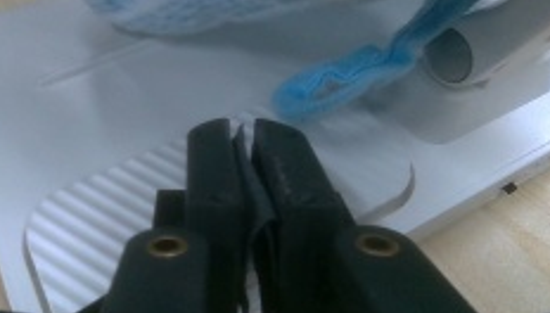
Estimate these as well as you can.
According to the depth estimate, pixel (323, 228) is 7.5 cm from the camera.
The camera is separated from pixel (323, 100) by 12.5 cm.
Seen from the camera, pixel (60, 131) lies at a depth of 13.3 cm.
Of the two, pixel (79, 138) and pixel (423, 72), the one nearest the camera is pixel (79, 138).
